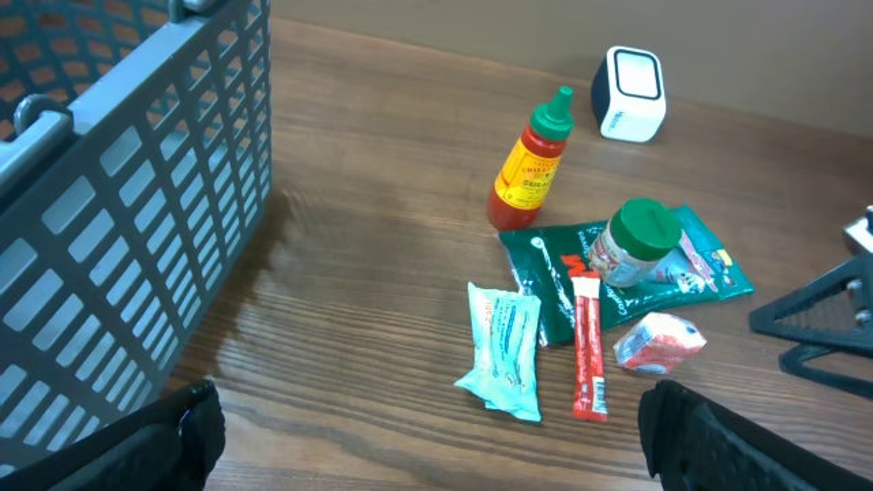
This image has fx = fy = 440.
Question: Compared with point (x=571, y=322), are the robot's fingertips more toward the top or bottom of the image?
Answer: bottom

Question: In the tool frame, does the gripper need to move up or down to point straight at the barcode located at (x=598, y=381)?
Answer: down

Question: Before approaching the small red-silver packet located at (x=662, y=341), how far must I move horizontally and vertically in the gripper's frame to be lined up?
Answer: right by 20.2 centimetres, down by 18.0 centimetres

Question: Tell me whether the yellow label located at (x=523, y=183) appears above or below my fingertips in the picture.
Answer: above

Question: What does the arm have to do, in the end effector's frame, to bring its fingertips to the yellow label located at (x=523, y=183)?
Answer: right by 8.9 centimetres, down by 7.4 centimetres, forward by 38.0 centimetres

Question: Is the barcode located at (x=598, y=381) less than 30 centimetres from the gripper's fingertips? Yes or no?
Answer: no

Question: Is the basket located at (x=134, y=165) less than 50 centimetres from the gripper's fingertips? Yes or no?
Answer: yes

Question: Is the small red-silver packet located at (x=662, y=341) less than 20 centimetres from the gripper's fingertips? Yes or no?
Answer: no

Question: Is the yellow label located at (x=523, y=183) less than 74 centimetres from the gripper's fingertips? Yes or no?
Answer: yes

